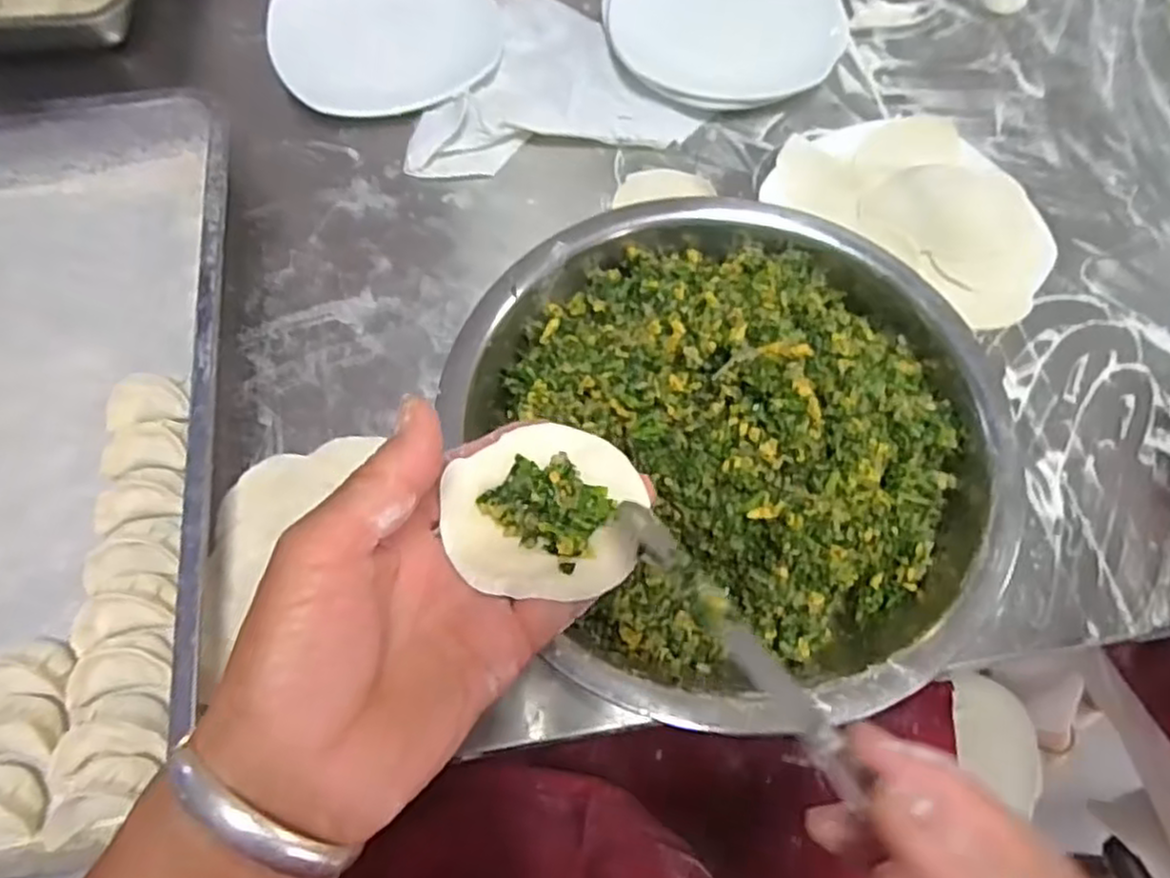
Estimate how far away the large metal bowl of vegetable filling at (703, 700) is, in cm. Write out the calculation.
Edges: (444, 436), (1014, 436)
Actual span ≈ 31.3 cm
Span in pixels = 1014 − 444 = 570 px
Focal length ≈ 730 px
Distance = focal length × actual span / span in pixels = 730 × 31.3 / 570 = 40.1 cm
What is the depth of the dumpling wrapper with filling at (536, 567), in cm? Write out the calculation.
Edges: (439, 503), (651, 503)
Actual span ≈ 7.7 cm
Span in pixels = 651 − 439 = 212 px
Distance = focal length × actual span / span in pixels = 730 × 7.7 / 212 = 26.5 cm
